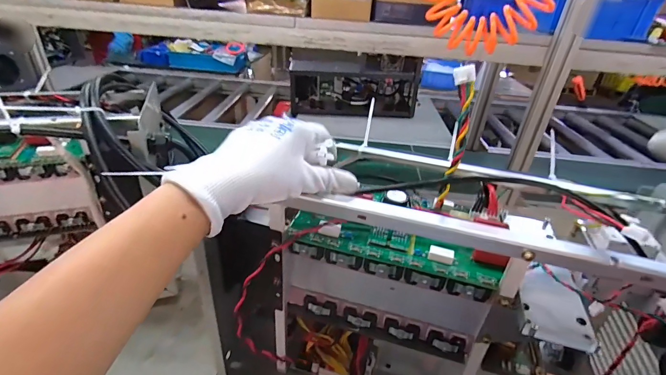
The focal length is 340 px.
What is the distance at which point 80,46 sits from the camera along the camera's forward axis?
204.8cm

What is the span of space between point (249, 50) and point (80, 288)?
94.04 inches

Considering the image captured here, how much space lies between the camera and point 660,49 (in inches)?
29.30

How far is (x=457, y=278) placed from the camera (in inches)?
12.09

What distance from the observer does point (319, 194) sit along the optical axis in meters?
0.315

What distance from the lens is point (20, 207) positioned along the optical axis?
467mm

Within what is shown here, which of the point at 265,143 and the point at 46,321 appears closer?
the point at 46,321

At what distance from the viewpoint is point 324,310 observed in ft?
1.259

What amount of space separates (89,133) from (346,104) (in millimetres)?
1233

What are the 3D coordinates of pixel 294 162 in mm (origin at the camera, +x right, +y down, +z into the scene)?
(-32, -21, 283)

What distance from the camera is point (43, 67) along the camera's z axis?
1.243 m

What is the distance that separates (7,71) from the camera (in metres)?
1.437

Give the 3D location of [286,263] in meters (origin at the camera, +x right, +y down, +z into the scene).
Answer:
(-0.049, 0.081, 0.365)

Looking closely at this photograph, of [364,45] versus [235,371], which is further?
[364,45]

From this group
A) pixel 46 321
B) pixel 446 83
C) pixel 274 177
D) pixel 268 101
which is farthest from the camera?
pixel 446 83

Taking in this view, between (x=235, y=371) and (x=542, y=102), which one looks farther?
(x=542, y=102)

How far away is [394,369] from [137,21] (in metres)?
0.891

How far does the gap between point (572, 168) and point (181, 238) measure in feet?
4.090

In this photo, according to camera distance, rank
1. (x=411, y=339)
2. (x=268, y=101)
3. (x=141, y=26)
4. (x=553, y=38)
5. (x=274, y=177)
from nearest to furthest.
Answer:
(x=274, y=177) → (x=411, y=339) → (x=553, y=38) → (x=141, y=26) → (x=268, y=101)

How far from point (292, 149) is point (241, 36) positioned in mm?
613

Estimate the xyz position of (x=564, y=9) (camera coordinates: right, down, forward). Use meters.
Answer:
(0.474, -0.364, 0.702)

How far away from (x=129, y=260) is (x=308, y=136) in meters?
0.166

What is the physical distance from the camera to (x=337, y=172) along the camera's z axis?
0.316 metres
